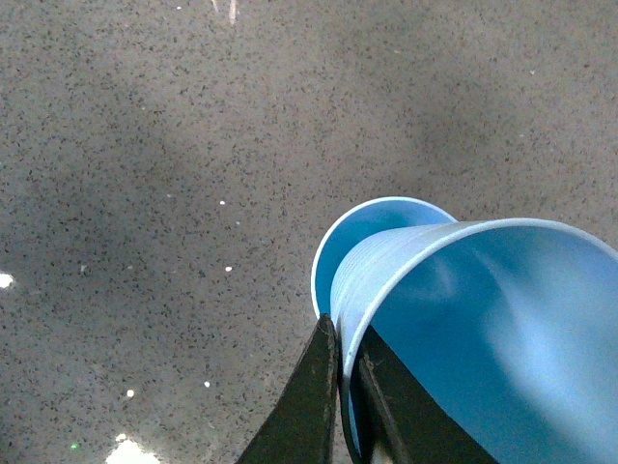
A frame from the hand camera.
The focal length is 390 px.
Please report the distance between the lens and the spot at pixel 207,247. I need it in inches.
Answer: Approx. 9.3 in.
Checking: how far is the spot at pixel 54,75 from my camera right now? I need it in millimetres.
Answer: Approx. 246 mm.
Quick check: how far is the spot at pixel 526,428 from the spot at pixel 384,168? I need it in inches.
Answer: Approx. 6.8 in.
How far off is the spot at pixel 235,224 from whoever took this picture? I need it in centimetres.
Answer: Approx. 23.9 cm.
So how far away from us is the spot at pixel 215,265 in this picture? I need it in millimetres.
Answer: Approx. 234 mm.
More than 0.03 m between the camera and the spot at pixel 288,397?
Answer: Yes.
